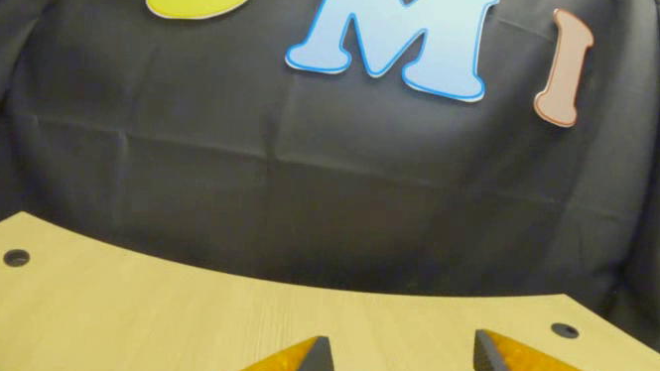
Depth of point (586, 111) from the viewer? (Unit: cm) 59.4 centimetres
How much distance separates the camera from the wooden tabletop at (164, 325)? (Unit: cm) 33.1 centimetres
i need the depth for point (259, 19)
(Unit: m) 0.574 metres
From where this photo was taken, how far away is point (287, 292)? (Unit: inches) 19.8 inches
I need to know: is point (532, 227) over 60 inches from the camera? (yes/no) no
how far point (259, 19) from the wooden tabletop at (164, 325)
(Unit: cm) 63.6 centimetres
